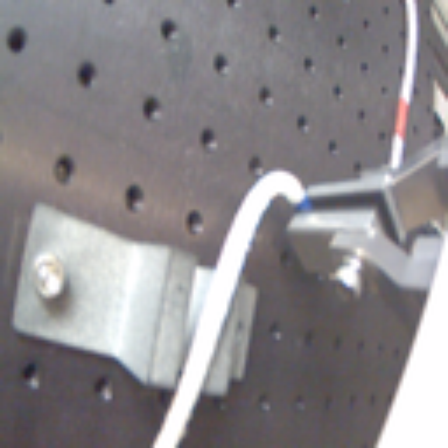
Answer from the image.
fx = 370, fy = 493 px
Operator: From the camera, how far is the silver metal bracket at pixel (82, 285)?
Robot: 10.5 centimeters
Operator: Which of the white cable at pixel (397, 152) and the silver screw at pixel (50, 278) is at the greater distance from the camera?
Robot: the white cable
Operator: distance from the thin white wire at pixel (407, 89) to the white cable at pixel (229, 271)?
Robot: 19.7 centimeters
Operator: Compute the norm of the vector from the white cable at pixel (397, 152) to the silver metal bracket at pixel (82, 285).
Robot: 19.7 centimeters
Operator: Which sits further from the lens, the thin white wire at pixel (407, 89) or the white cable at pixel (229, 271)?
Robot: the thin white wire
